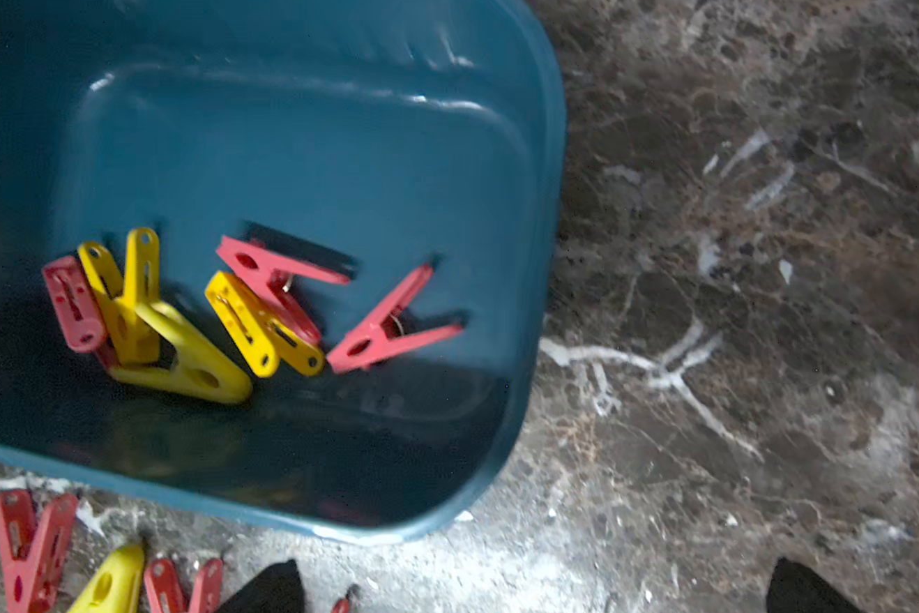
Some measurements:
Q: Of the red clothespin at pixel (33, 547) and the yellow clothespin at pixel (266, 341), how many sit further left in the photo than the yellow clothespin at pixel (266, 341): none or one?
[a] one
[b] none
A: [a]
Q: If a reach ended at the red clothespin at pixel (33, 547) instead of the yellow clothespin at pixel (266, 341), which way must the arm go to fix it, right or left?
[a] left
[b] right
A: [b]
